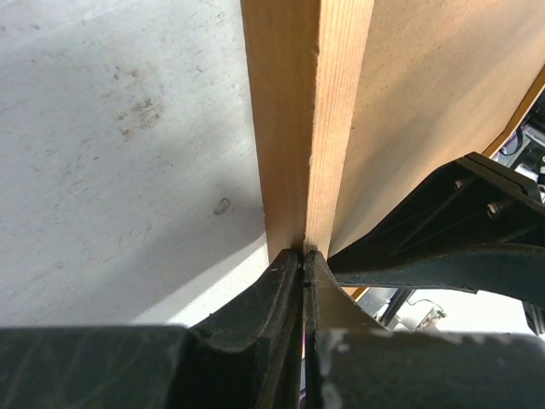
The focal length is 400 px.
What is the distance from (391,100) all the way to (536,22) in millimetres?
167

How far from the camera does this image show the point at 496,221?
14.4 centimetres

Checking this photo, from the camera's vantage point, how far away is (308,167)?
0.331 feet

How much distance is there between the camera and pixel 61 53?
6.2cm

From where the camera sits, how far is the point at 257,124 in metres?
0.10

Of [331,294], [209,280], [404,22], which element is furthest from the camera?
[209,280]

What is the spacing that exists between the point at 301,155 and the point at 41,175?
0.05 meters

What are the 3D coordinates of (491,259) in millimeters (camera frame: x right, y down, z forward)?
(70, 18, 121)

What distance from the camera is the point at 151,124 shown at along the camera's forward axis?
0.08 m

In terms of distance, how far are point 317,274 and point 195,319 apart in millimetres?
70

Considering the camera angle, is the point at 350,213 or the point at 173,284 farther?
the point at 350,213

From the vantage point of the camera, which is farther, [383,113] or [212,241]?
[383,113]

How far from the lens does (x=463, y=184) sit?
16.4 cm

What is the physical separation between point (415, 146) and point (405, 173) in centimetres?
2.1

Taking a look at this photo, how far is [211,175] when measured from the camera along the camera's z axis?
107 millimetres

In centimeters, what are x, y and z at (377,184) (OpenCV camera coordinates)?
(5.2, -1.0, 19.5)

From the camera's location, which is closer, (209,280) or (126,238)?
(126,238)

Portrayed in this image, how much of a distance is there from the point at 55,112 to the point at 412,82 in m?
0.13

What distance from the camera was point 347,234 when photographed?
208 millimetres

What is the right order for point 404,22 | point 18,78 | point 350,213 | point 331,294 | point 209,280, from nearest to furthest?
point 18,78
point 331,294
point 404,22
point 209,280
point 350,213

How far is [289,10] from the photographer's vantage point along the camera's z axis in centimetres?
7.2

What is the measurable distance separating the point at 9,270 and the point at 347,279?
124mm

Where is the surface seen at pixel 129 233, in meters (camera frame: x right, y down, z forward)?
(-0.033, 0.007, 0.098)
